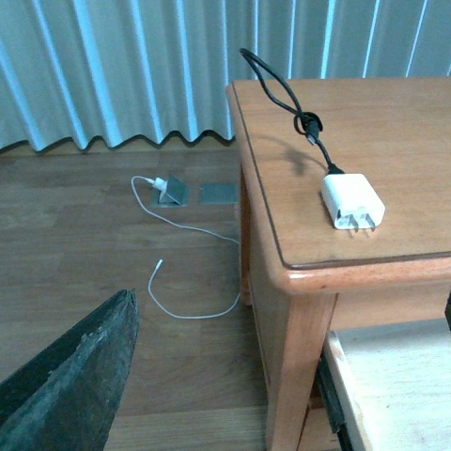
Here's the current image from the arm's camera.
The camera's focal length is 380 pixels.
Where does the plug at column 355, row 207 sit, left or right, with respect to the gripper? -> My answer: right.
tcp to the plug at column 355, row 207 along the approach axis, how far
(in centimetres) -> Estimated 18.4 cm.
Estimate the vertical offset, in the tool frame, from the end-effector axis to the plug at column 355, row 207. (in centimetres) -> The gripper should go 6.0 cm down.
